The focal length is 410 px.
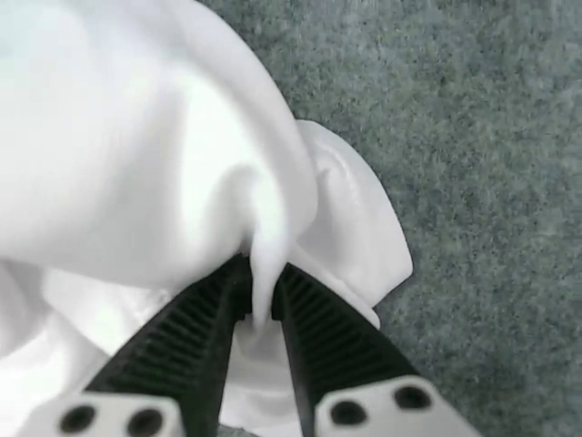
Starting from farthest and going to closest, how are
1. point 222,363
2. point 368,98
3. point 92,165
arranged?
point 368,98, point 92,165, point 222,363

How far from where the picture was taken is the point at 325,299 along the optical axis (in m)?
0.109

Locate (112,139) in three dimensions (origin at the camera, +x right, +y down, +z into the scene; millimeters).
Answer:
(-51, -21, 121)

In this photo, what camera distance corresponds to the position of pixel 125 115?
121 millimetres

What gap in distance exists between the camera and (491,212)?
15.3 centimetres

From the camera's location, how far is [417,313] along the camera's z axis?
15.1cm

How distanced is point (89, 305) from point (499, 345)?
0.145 meters

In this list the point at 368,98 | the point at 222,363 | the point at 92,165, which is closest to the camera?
the point at 222,363

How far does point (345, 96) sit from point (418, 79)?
0.091 feet

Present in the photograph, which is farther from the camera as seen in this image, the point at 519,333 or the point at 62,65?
the point at 519,333

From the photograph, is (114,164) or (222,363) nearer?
(222,363)

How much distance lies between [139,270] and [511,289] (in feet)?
0.436

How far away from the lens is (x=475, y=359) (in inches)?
6.09

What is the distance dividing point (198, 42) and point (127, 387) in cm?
9.6

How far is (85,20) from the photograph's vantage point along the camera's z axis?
12.3 cm

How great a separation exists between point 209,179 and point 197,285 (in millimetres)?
31

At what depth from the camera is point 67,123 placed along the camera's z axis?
12.0 cm

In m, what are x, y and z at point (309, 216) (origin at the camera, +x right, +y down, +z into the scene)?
(0.008, 0.001, 0.132)

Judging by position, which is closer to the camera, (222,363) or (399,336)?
(222,363)

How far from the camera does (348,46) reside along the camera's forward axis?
145 millimetres

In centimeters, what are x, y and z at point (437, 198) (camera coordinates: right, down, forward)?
(5.5, -0.5, 15.0)

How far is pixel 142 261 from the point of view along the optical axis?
0.127 metres

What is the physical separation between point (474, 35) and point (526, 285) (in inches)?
3.71
